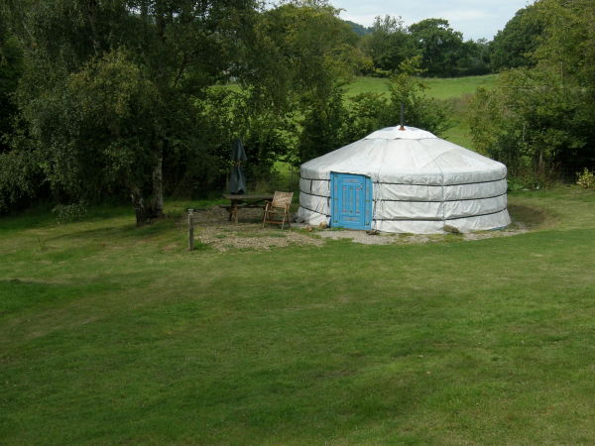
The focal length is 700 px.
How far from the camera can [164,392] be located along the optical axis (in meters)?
6.47

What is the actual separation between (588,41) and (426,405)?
17075mm

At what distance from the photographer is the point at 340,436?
5309 mm

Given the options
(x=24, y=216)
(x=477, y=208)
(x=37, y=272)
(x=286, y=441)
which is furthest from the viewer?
(x=24, y=216)

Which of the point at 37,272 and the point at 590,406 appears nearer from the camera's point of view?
the point at 590,406

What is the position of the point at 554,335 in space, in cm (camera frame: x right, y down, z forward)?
(275, 120, 746)

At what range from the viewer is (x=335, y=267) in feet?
39.7

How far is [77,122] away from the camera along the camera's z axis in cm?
1430

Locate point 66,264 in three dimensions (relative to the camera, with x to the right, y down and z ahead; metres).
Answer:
(-4.56, 0.81, 13.80)

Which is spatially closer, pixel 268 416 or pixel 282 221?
pixel 268 416

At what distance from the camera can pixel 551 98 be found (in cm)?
2248

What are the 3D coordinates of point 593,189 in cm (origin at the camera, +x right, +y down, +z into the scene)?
(881, -99, 2080)

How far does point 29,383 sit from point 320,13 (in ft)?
122

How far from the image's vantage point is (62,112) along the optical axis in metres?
14.1

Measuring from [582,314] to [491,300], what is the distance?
124cm

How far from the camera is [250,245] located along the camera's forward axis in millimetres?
14297

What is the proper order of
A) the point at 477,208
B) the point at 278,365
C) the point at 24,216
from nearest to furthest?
the point at 278,365, the point at 477,208, the point at 24,216

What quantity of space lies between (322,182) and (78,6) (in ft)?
21.9

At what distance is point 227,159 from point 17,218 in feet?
22.3

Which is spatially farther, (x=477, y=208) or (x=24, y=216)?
(x=24, y=216)

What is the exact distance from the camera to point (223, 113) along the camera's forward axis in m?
17.8

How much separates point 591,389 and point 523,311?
8.52 ft

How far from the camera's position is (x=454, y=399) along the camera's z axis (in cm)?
583
